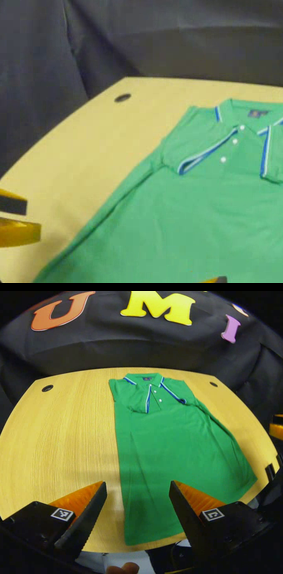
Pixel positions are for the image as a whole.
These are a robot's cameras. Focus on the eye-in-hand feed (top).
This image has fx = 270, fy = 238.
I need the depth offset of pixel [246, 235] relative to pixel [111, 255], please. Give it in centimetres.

-5.4

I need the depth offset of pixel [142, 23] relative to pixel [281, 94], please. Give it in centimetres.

20.1

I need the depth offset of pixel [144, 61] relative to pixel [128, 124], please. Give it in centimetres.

21.3

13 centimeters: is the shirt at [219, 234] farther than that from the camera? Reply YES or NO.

YES

